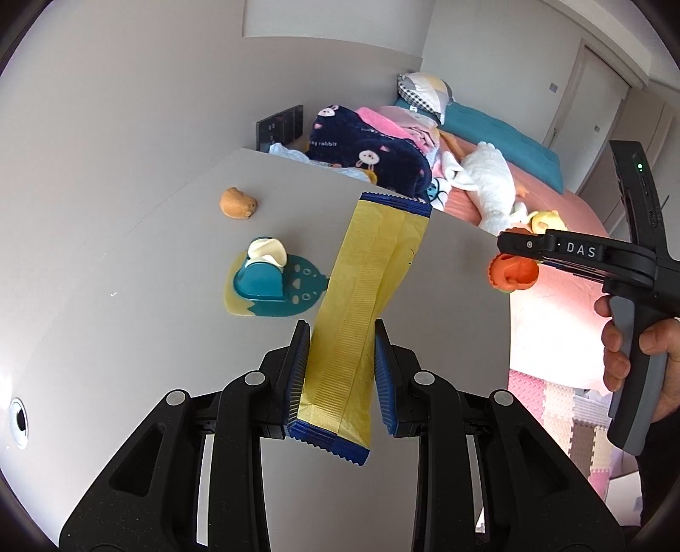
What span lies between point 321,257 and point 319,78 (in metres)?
0.56

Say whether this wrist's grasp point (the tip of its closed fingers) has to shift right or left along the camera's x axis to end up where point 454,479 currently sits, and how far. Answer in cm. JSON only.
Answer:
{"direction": "right", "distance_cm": 2.5}

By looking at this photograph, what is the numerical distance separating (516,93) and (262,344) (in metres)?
3.08

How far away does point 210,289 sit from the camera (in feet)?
0.78

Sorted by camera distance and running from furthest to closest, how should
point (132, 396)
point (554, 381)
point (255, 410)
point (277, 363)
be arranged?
1. point (554, 381)
2. point (132, 396)
3. point (277, 363)
4. point (255, 410)

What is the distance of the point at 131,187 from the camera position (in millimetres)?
247

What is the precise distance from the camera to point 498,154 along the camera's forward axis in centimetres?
99.6

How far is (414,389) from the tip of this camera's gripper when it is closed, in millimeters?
63

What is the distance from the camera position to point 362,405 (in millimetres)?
96

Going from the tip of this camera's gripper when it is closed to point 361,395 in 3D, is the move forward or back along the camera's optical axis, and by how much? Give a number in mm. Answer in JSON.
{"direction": "back", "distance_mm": 32}

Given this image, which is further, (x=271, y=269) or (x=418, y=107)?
(x=418, y=107)

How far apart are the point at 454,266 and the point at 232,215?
0.28 meters

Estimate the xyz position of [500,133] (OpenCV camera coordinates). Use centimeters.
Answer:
(111.9, -96.4, 141.3)

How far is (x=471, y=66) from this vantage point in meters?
1.78

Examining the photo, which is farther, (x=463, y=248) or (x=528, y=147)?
(x=528, y=147)

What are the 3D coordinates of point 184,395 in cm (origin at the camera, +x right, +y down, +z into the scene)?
(-4.8, 3.8, 6.3)

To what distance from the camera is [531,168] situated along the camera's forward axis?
1.42 m

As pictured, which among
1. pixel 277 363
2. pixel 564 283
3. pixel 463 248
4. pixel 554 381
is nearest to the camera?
pixel 277 363

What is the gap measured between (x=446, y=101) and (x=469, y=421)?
1976mm

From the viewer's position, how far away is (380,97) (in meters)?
1.14

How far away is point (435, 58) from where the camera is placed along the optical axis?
1871mm

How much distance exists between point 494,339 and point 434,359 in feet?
0.28

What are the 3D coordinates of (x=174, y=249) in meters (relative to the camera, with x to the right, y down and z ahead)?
(-0.194, -0.024, 0.261)

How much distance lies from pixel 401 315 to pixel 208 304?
0.619ft

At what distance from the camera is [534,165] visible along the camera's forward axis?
139.5 cm

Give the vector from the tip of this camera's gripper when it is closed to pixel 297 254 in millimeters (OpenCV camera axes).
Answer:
(-47, -53, 152)

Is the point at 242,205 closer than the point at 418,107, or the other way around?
the point at 242,205
